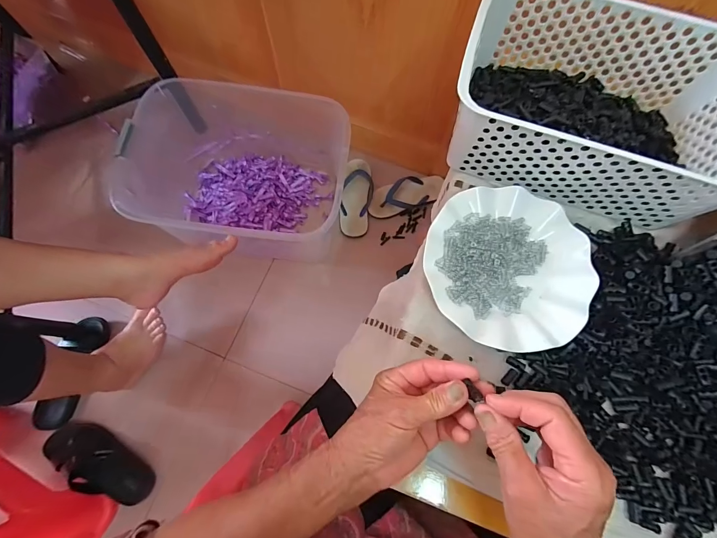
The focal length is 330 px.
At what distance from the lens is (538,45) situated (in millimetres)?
414

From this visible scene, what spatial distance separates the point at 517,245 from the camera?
0.380 meters

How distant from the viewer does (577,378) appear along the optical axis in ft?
1.104

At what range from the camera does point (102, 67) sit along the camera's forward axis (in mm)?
1014

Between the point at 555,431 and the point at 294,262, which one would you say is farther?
the point at 294,262

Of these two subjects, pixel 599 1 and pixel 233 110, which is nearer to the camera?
pixel 599 1

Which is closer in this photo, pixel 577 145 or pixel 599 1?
pixel 577 145

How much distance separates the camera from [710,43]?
360 mm

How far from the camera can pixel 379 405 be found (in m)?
0.279

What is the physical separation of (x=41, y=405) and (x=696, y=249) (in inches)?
46.22

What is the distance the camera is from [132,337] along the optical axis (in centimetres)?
74.0

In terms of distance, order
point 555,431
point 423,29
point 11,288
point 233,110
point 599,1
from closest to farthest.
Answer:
point 555,431, point 599,1, point 11,288, point 423,29, point 233,110

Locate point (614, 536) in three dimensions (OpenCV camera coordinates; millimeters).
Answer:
(240, 250, 308)

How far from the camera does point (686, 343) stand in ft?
1.099

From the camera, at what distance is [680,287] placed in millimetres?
331

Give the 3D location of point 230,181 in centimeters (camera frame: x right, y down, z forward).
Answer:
(-35.2, -23.9, 90.0)

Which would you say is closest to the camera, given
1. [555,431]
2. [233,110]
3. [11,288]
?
[555,431]

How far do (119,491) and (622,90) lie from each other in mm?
1151

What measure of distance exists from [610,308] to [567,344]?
60 millimetres

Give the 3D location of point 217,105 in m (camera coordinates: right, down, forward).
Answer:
(-0.407, -0.470, 0.945)

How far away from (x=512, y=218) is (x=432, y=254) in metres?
0.112

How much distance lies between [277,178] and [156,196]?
325 millimetres

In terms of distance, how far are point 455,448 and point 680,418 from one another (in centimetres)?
21.8
